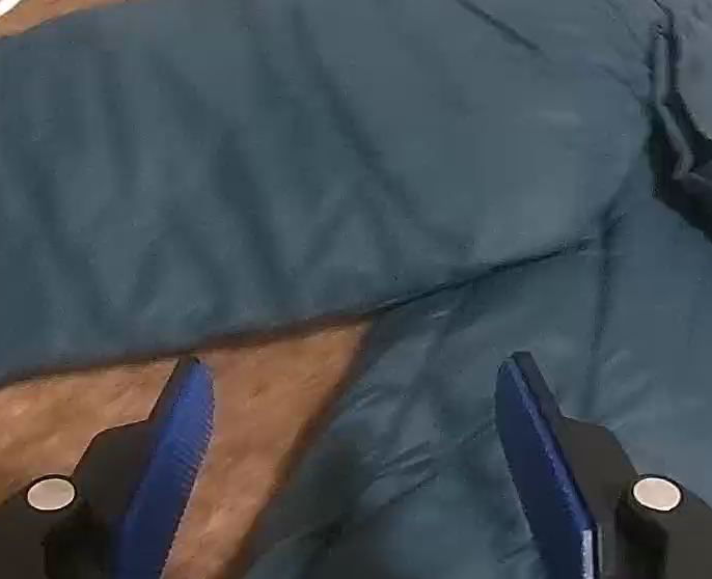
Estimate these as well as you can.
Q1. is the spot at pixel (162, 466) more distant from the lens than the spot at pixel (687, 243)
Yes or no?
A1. No

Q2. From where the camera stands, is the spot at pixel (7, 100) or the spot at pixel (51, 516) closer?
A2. spot at pixel (51, 516)

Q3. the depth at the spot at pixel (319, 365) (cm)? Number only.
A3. 20.9

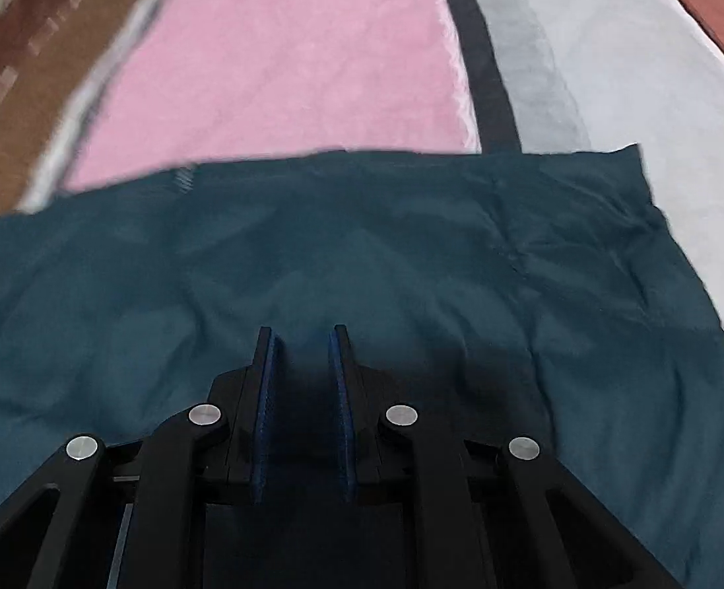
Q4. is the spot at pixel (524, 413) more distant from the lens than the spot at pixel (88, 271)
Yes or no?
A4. No

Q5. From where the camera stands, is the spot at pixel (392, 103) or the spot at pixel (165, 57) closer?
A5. spot at pixel (392, 103)

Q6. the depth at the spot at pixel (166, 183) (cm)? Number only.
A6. 18.7

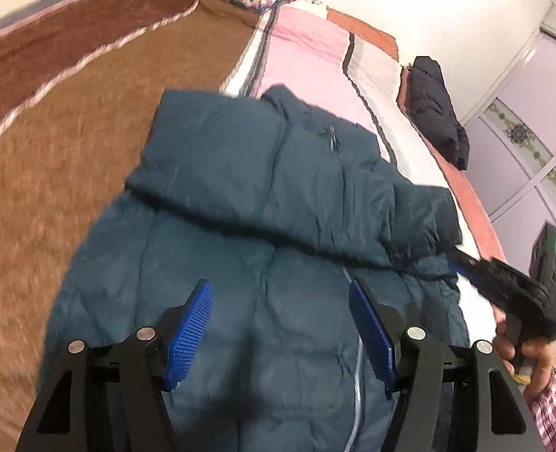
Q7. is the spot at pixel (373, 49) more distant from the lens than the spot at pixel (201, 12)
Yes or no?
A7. Yes

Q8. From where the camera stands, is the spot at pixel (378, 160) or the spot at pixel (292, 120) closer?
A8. spot at pixel (292, 120)

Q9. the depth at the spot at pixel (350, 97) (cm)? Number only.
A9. 68.4

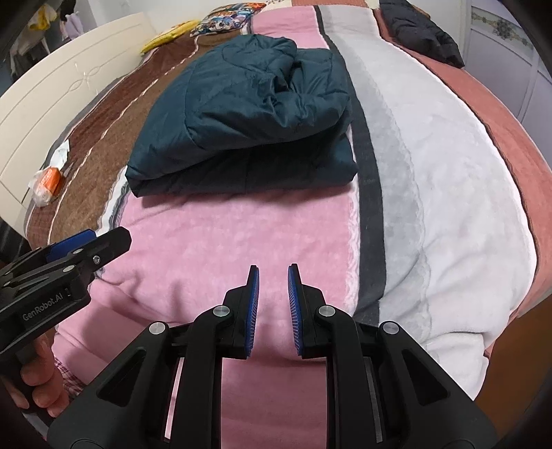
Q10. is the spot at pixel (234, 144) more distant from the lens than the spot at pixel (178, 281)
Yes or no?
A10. No

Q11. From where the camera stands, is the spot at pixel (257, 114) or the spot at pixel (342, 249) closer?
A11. spot at pixel (257, 114)

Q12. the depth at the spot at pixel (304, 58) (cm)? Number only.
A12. 23.9

